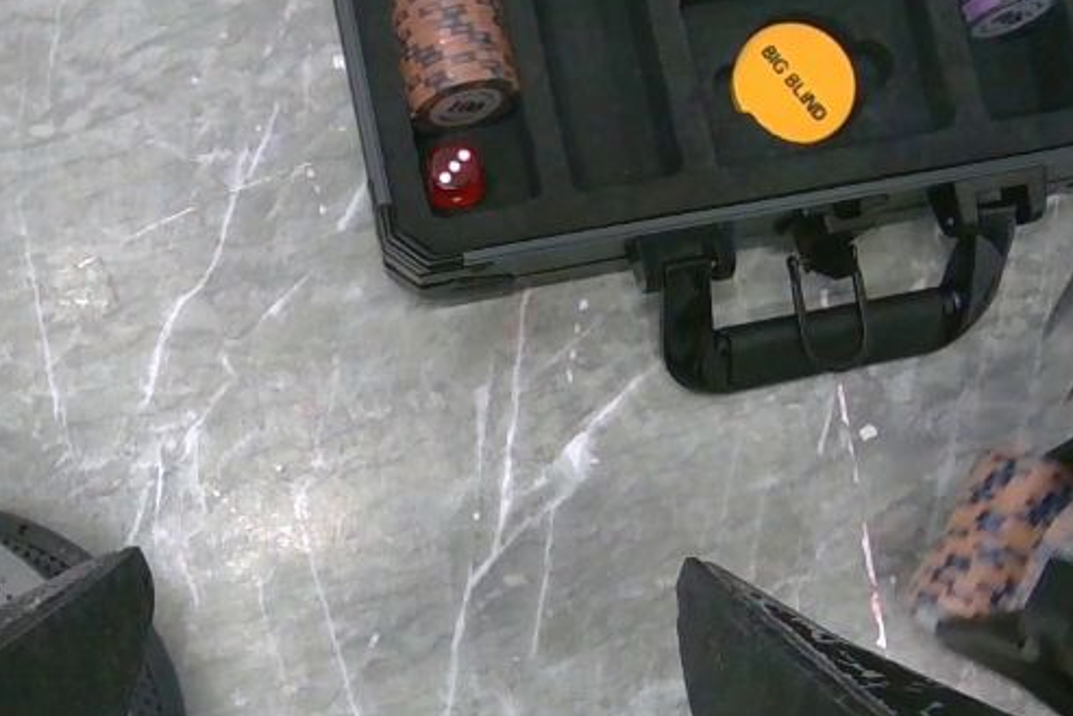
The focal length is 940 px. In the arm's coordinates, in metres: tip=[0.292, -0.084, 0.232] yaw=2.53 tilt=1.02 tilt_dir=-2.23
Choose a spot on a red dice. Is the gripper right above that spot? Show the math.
Red dice: at (453, 166)
Going straight down, the gripper lands at: (387, 583)
Error right in the picture ≈ 0.020 m
Error up in the picture ≈ 0.147 m
Picture right, in the arm's axes = (cos(yaw), sin(yaw)) = (cos(2.53), sin(2.53)) = (-0.819, 0.574)
Picture up, in the arm's axes = (-sin(yaw), cos(yaw)) = (-0.574, -0.819)
Move = error right × picture right + error up × picture up = 0.020 × (-0.819, 0.574) + 0.147 × (-0.574, -0.819) = (-0.101, -0.109) m
Goal = tip + move = (0.292, -0.084) + (-0.101, -0.109) = (0.191, -0.193) m
Distance to move = √((-0.101)² + (-0.109)²) = 0.149 m
Lined up (within 0.02 m)? 0.149 ≥ 0.02, so no
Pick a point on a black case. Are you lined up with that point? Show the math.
Black case: at (638, 177)
Going straight down, the gripper lands at: (387, 583)
Error right in the picture ≈ 0.090 m
Error up in the picture ≈ 0.151 m
Picture right, in the arm's axes = (cos(yaw), sin(yaw)) = (cos(2.53), sin(2.53)) = (-0.819, 0.574)
Picture up, in the arm's axes = (-sin(yaw), cos(yaw)) = (-0.574, -0.819)
Move = error right × picture right + error up × picture up = 0.090 × (-0.819, 0.574) + 0.151 × (-0.574, -0.819) = (-0.160, -0.072) m
Goal = tip + move = (0.292, -0.084) + (-0.160, -0.072) = (0.132, -0.156) m
Distance to move = √((-0.160)² + (-0.072)²) = 0.175 m
Lined up (within 0.02 m)? 0.175 ≥ 0.02, so no
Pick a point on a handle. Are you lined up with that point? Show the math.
Handle: at (760, 353)
Going straight down, the gripper lands at: (387, 583)
Error right in the picture ≈ 0.141 m
Error up in the picture ≈ 0.089 m
Picture right, in the arm's axes = (cos(yaw), sin(yaw)) = (cos(2.53), sin(2.53)) = (-0.819, 0.574)
Picture up, in the arm's axes = (-sin(yaw), cos(yaw)) = (-0.574, -0.819)
Move = error right × picture right + error up × picture up = 0.141 × (-0.819, 0.574) + 0.089 × (-0.574, -0.819) = (-0.167, 0.008) m
Goal = tip + move = (0.292, -0.084) + (-0.167, 0.008) = (0.125, -0.076) m
Distance to move = √((-0.167)² + 0.008²) = 0.167 m
Lined up (within 0.02 m)? 0.167 ≥ 0.02, so no
